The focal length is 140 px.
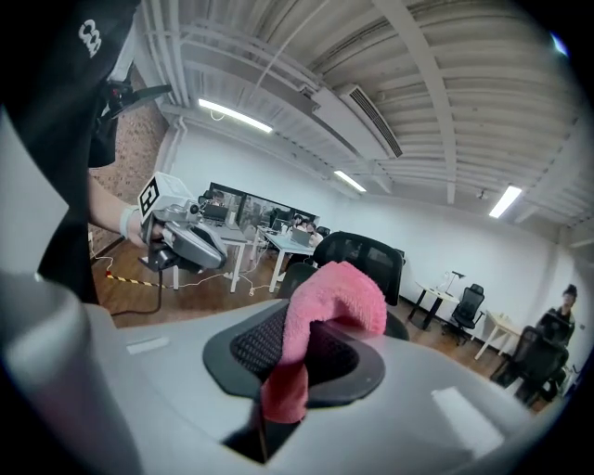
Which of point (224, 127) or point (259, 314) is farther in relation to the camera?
point (224, 127)

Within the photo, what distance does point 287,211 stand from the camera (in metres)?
4.286

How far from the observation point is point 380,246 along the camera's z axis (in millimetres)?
401

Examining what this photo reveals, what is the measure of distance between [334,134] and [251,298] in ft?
9.176

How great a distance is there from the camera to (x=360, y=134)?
1.710m

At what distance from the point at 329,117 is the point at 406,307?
3.906 meters

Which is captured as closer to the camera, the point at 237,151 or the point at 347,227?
the point at 237,151

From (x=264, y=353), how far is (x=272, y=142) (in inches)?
136.81

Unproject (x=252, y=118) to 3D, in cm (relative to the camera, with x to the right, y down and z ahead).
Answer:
(-63.7, -165.8, 163.0)

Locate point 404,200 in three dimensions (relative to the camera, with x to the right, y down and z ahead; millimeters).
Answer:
(2897, -897, 3231)

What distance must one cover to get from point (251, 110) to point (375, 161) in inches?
113.85

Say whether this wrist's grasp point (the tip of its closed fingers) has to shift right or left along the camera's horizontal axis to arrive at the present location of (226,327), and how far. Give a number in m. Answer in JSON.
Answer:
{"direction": "left", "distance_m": 0.029}

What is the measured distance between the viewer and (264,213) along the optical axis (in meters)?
4.007

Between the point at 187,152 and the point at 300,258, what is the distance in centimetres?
332.1

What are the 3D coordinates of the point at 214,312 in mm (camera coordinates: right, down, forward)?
(-860, 817, 1231)

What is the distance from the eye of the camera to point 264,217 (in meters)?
4.047

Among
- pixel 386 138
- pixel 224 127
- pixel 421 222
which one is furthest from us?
pixel 421 222

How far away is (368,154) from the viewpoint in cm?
215.5

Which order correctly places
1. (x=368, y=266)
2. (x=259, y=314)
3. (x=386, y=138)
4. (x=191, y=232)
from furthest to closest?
(x=386, y=138)
(x=368, y=266)
(x=191, y=232)
(x=259, y=314)

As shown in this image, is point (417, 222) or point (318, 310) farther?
point (417, 222)

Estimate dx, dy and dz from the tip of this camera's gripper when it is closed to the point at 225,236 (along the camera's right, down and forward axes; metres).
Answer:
(-0.788, -0.028, 1.339)

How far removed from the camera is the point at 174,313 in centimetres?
97.8

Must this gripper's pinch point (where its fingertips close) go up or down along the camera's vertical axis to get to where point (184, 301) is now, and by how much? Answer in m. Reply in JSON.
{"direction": "down", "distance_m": 0.662}

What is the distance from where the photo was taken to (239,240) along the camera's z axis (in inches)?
59.39

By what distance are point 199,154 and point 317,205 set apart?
12.261ft

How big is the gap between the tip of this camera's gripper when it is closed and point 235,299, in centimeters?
180.2

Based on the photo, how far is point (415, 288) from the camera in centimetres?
262.9
